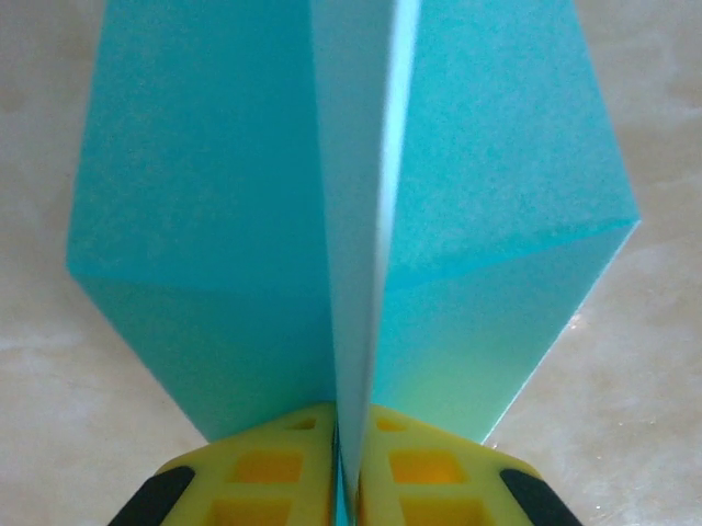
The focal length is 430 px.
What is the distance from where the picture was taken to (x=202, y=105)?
0.069 m

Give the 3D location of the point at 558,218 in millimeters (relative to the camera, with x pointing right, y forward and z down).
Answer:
(35, 69, -8)

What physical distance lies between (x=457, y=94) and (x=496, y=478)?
0.058 meters

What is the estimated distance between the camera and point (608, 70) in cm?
8.3

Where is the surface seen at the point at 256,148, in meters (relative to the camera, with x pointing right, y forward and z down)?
(-0.014, 0.069, -0.019)

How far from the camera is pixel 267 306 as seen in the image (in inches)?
2.64

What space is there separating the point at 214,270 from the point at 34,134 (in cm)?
5.5

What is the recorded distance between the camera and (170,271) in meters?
0.065

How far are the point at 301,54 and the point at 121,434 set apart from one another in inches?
4.19

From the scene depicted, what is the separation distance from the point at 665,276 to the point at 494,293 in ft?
0.188

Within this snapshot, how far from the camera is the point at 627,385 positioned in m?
0.111

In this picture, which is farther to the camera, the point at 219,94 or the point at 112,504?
the point at 112,504

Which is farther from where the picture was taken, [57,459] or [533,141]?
[57,459]

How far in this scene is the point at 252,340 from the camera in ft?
0.237

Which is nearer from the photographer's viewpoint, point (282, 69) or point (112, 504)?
point (282, 69)

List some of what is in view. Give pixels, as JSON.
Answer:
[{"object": "central keel", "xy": [363, 207]}]

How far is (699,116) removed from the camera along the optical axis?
0.284ft

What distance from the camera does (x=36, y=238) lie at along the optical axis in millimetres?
95
